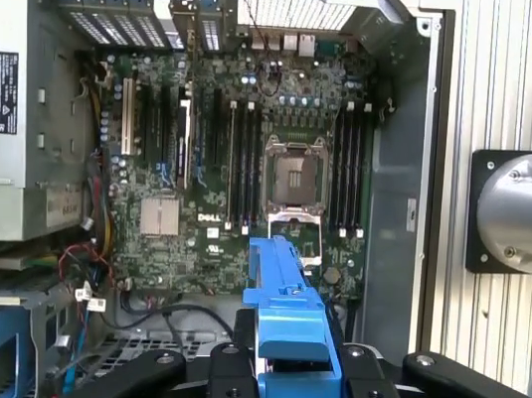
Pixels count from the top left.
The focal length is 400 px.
Does the motherboard measure less than 5 in from side to side?
[A] Yes [B] No
-> B
